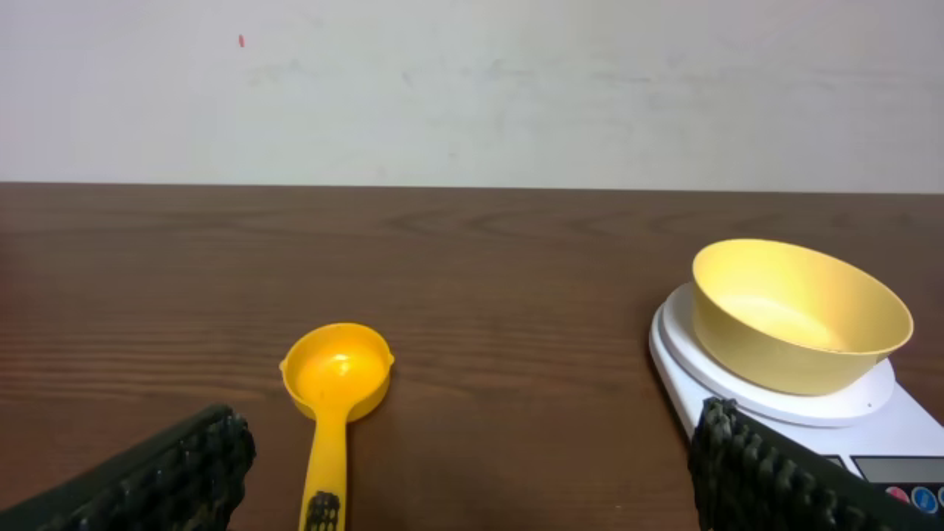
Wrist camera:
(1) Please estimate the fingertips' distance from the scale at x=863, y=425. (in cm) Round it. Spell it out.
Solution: Twenty-nine centimetres
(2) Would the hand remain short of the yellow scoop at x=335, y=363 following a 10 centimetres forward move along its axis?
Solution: Yes
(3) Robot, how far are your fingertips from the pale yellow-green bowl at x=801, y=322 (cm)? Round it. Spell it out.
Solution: Thirty-two centimetres
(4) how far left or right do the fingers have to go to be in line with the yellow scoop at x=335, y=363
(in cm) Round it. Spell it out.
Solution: Left nine centimetres
